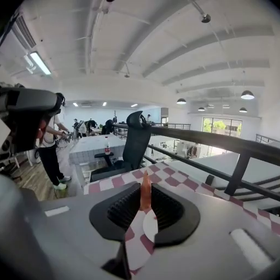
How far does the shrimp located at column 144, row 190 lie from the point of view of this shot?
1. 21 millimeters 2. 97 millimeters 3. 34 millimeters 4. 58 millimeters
2. 97 millimeters
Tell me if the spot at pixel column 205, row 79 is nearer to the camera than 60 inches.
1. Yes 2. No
2. No
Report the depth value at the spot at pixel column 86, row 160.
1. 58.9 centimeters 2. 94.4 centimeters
2. 94.4 centimeters
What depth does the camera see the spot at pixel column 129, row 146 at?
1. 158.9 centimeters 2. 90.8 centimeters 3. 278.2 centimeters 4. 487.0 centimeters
2. 90.8 centimeters
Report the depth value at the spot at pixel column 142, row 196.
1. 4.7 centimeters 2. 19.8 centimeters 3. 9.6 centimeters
3. 9.6 centimeters
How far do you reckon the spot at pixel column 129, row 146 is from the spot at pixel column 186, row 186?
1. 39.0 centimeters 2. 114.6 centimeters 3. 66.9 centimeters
3. 66.9 centimeters
